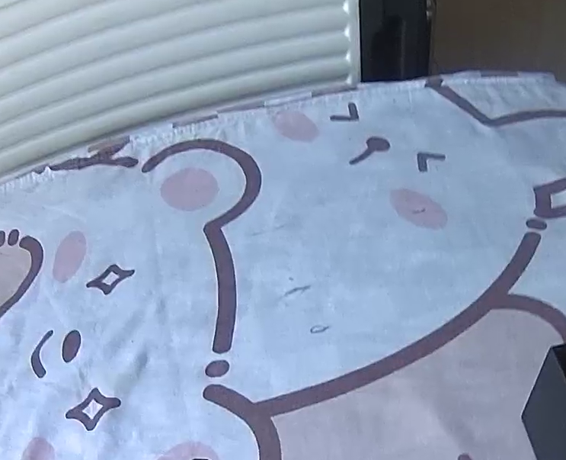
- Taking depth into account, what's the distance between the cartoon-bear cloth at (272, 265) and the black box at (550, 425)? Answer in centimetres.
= 20.6
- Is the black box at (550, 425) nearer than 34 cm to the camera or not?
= yes
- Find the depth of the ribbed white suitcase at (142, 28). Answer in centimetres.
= 44.4
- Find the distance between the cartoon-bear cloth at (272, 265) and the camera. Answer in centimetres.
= 37.8
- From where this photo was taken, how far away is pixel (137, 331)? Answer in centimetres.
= 35.8
